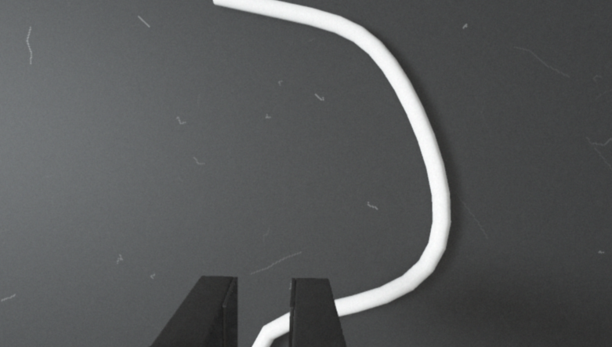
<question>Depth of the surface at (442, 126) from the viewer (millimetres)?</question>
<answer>Close to 170 mm.</answer>
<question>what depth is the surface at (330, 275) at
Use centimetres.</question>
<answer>It's about 17 cm away.</answer>
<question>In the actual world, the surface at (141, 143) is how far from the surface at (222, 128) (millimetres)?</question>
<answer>~36 mm</answer>
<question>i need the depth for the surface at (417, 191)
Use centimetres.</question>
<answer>It's about 17 cm away.</answer>
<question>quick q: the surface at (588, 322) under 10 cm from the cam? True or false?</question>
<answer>false</answer>
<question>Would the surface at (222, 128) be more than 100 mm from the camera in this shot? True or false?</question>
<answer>true</answer>
